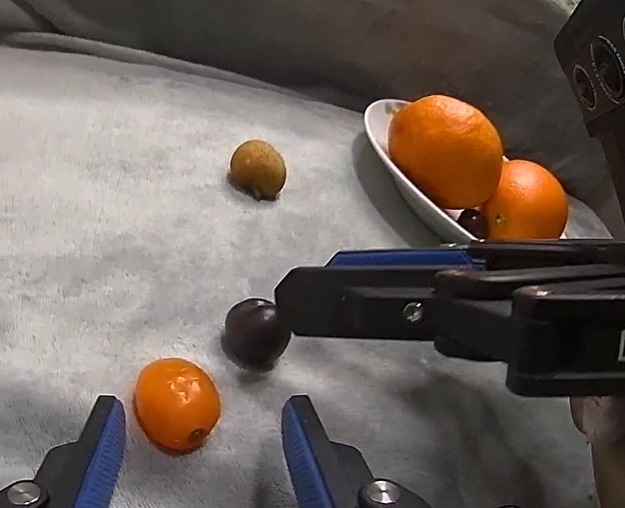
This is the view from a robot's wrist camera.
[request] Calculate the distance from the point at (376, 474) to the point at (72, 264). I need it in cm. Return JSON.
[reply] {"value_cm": 13.5}
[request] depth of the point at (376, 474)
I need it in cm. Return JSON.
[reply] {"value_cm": 14.2}
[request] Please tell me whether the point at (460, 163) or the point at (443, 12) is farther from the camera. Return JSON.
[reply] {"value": "point at (443, 12)"}
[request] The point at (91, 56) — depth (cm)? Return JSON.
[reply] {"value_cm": 27.3}
